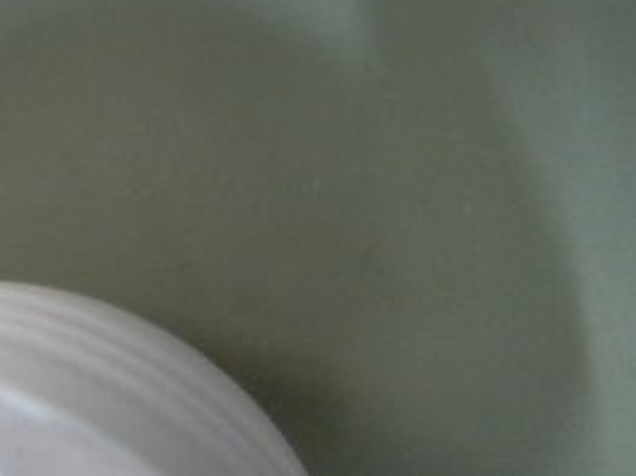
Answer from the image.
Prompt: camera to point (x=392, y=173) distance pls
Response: Close to 6.6 in.

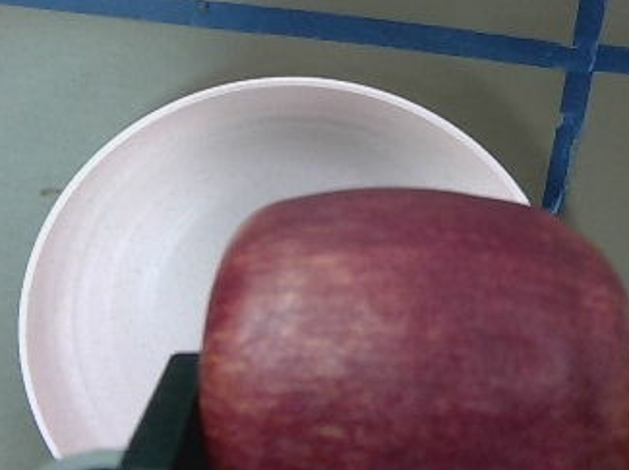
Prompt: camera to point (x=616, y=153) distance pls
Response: Close to 13.1 in.

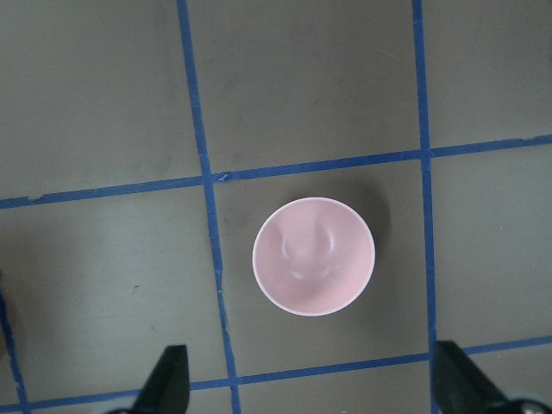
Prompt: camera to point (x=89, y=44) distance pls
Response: Close to 15.5 in.

